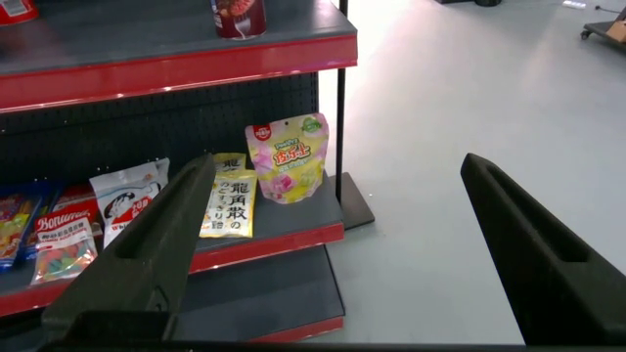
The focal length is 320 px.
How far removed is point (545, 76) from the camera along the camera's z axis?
228.0 cm

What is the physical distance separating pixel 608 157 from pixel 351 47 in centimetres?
204.8

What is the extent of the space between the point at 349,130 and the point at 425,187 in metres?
0.56

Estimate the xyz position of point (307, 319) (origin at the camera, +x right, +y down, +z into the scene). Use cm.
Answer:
(-1.0, 44.9, 101.0)

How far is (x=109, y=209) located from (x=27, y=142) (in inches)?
11.19

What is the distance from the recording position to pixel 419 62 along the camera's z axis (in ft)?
7.95

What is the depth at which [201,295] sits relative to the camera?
1.06 metres

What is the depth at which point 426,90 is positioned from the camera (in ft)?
7.09

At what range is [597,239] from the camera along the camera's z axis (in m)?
1.38

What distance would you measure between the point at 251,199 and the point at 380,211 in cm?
82.5

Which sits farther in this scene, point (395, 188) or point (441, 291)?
point (395, 188)

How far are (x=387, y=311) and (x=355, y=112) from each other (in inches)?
48.31

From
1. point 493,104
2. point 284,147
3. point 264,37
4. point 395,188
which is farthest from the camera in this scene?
point 493,104

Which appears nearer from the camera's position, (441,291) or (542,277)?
(542,277)

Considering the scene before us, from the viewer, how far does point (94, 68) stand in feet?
1.29

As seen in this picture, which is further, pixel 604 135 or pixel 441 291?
pixel 604 135

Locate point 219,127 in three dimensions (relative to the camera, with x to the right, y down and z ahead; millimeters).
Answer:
(-243, -130, 859)

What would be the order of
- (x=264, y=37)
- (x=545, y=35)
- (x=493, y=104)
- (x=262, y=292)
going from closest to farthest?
(x=264, y=37), (x=262, y=292), (x=493, y=104), (x=545, y=35)

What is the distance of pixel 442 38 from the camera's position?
2.72 m

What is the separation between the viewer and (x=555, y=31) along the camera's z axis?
2.77 metres

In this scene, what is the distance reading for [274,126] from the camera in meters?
0.67

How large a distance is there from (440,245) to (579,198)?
831mm

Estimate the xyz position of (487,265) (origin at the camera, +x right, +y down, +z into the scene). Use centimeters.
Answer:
(69.1, 34.9, 125.3)
